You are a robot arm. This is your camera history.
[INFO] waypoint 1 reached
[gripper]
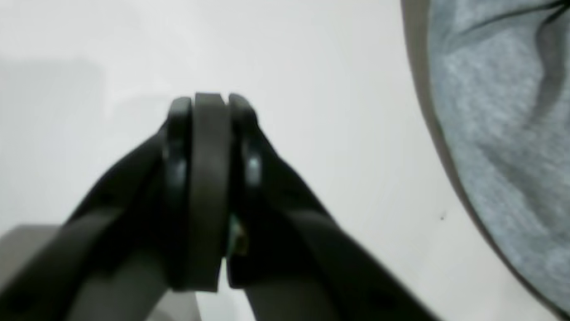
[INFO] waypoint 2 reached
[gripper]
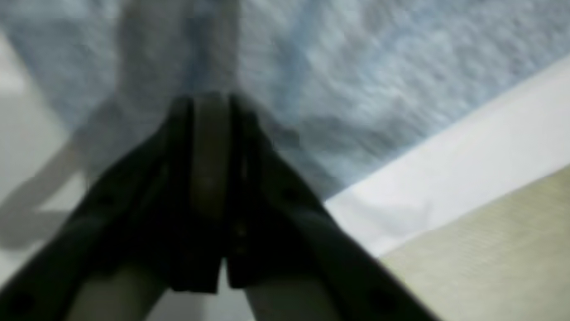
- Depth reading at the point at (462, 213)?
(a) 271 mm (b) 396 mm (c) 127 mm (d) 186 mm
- d
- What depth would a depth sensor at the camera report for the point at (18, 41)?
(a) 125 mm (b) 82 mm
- a
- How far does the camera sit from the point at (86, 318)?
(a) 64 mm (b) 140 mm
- a
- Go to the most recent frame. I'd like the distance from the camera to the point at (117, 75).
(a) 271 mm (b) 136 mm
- b
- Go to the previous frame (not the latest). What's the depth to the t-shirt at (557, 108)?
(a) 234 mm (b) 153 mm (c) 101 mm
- a
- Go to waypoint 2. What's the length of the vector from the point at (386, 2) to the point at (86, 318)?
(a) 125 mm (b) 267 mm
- a
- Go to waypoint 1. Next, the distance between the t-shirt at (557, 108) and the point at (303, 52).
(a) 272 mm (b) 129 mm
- b
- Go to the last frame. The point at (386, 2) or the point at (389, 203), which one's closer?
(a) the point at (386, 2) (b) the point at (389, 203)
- a
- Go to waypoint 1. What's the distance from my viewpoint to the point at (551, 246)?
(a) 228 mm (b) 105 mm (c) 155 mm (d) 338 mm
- a
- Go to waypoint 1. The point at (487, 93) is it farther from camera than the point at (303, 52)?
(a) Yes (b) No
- a
